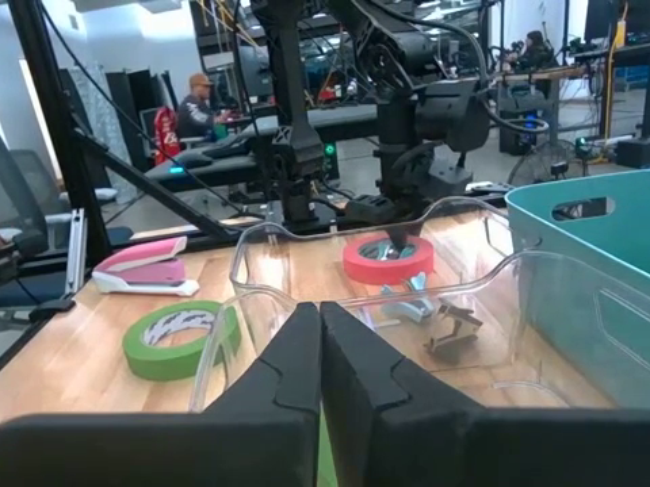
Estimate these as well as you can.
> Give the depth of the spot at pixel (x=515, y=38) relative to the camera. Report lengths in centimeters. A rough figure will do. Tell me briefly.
Approximately 469 centimetres.
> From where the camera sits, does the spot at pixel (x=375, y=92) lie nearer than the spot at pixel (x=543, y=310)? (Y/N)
N
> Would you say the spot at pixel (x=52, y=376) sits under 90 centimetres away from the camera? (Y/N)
Y
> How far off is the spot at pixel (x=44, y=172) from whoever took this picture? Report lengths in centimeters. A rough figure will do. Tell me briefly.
Somewhere near 204 centimetres.
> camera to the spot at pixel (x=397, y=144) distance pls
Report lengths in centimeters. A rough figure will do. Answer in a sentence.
It's 55 centimetres away.
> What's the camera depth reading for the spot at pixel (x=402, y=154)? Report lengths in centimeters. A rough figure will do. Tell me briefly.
About 55 centimetres.
